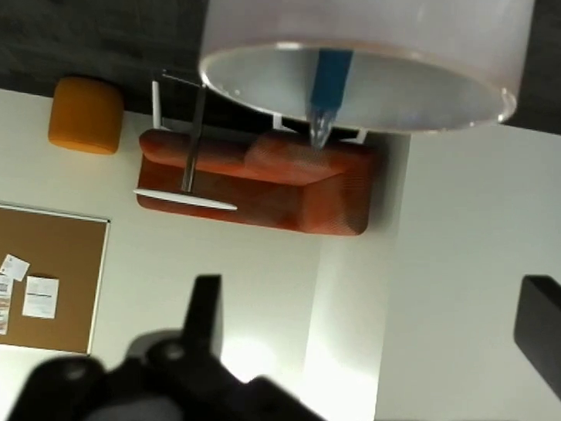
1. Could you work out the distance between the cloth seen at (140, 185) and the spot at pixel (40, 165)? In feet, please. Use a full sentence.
I can't see the cloth here.
2. Find the cup and give the pixel.
(380, 8)
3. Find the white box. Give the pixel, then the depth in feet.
There isn't a white box in this view.
